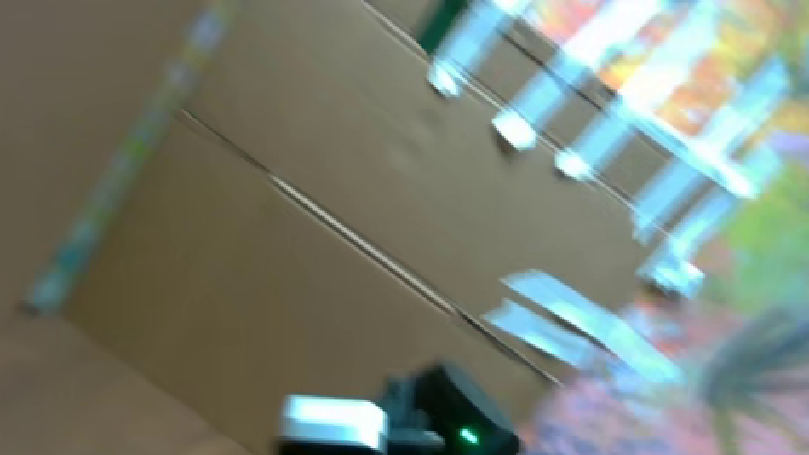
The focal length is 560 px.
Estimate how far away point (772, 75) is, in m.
0.827
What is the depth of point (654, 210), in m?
0.878
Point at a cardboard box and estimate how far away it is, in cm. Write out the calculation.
Location: (234, 299)
Edge pixels: (232, 436), (365, 251)
Span in pixels = sqrt((365 - 232)^2 + (436 - 251)^2) = 228 px
Actual span: about 42.6 cm
Distance from the camera = focal length * actual span / span in pixels = 560 * 42.6 / 228 = 104.6 cm
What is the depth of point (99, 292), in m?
1.009
